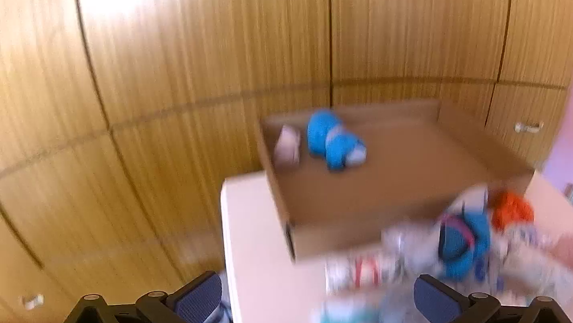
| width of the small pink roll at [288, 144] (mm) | 34 |
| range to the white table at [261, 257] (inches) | 11.2 |
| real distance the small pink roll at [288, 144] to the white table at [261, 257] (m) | 0.167 |
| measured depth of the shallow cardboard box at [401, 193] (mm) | 341 |
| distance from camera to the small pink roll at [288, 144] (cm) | 38.7 |
